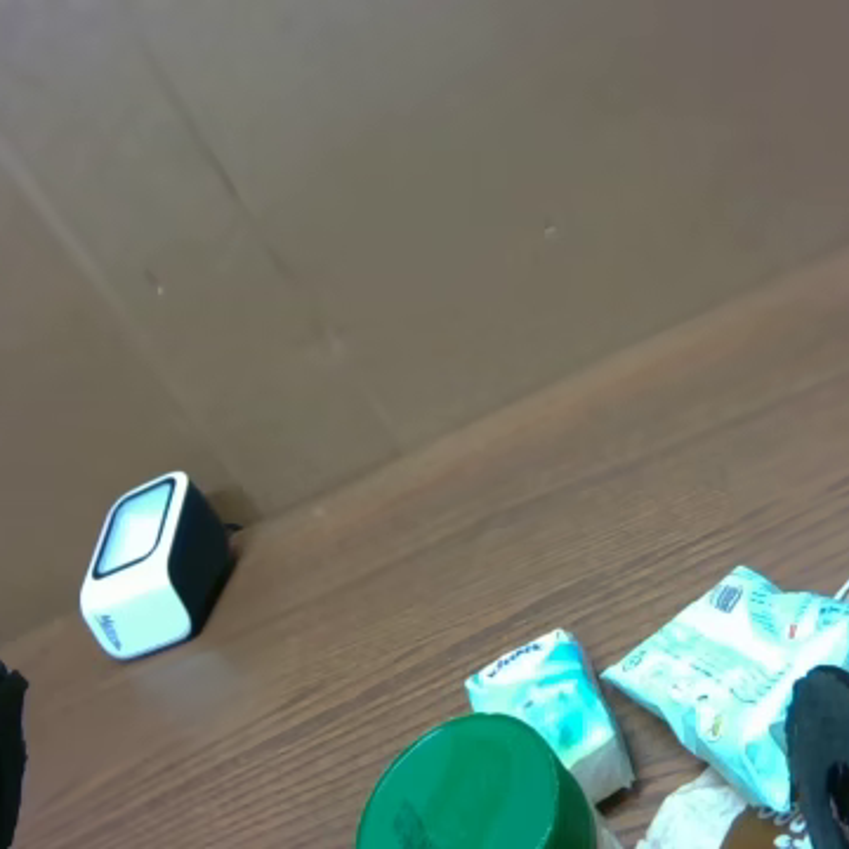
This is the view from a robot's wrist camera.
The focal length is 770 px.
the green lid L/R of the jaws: right
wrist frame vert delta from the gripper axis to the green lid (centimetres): down by 11.5
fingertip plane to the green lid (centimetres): 8.2
